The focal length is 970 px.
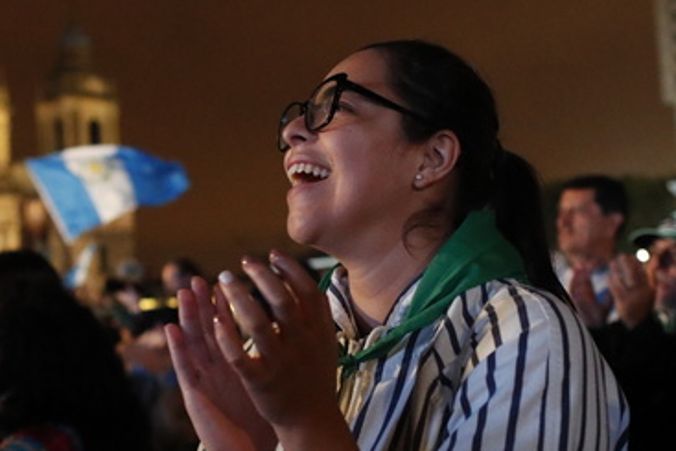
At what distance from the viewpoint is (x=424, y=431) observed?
5.22 feet

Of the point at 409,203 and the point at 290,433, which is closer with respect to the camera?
the point at 290,433

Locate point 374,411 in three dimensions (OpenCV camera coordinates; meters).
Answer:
(0.06, 0.32, 1.66)

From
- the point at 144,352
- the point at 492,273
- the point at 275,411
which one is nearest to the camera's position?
the point at 275,411

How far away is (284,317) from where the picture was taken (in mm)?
1408

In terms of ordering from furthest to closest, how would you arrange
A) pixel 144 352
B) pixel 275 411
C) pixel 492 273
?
pixel 144 352 > pixel 492 273 > pixel 275 411

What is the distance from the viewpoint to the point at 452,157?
1.91 meters

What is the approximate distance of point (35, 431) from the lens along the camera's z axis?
3040mm

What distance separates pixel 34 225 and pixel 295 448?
32.6ft

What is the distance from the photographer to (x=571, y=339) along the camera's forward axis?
1.54 m

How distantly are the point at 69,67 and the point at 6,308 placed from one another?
71830 mm

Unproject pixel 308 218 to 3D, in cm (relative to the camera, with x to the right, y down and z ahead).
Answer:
(-6, -1, 184)

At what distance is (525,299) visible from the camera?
1.59 m

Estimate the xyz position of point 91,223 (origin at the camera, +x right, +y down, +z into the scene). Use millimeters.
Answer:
(-2281, -15, 8888)

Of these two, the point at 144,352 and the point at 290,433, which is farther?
the point at 144,352

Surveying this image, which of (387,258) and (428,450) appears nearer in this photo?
(428,450)

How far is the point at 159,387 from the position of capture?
6.19m

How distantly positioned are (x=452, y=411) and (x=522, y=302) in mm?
211

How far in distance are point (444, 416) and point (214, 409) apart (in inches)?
15.0

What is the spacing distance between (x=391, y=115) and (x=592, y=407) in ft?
2.22

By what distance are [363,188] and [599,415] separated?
0.60 m

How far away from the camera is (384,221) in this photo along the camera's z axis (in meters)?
1.85

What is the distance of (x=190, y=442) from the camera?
20.1 ft
